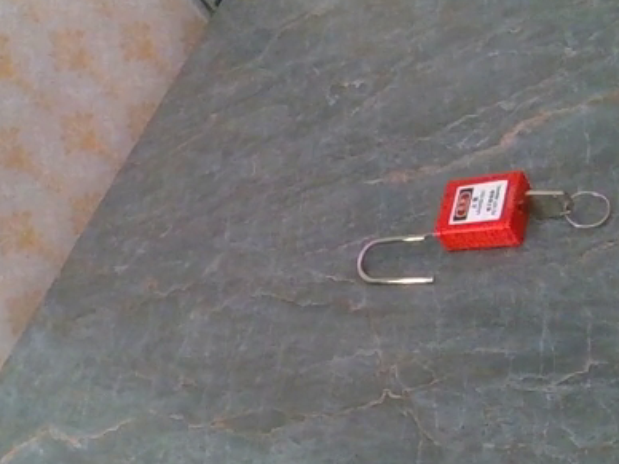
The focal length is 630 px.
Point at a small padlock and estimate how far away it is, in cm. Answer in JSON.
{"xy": [484, 211], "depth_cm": 34.7}
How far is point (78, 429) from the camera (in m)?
0.516
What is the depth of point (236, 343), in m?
0.450
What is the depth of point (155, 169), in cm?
65.0
